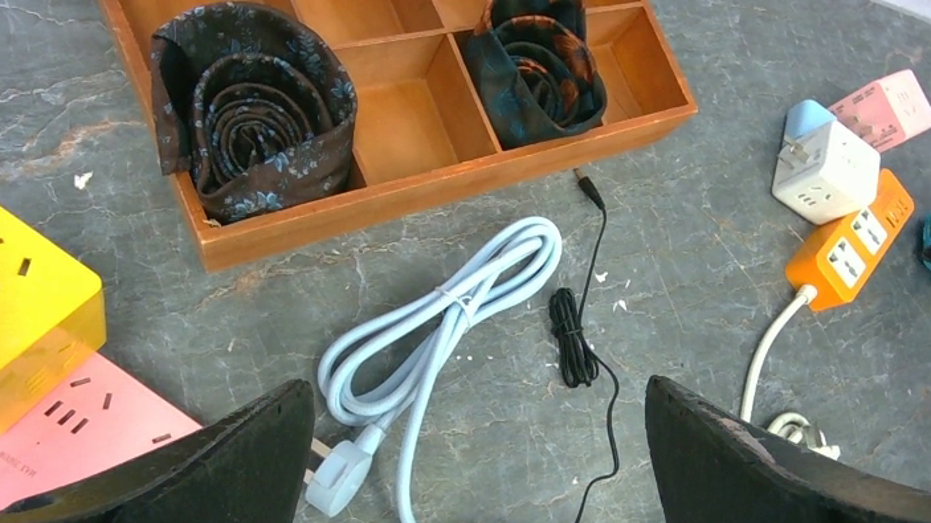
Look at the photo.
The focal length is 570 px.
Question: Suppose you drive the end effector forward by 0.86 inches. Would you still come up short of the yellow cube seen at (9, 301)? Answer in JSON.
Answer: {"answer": true}

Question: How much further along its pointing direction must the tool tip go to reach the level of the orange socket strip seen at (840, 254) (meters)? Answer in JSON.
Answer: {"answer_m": 0.25}

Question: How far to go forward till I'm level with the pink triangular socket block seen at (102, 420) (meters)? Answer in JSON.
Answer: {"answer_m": 0.04}

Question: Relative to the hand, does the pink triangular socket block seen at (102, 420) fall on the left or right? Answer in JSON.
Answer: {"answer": "left"}

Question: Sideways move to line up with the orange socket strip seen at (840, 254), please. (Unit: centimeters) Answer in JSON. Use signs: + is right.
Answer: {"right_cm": 30}

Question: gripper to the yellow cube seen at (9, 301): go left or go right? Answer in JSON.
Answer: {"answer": "left"}

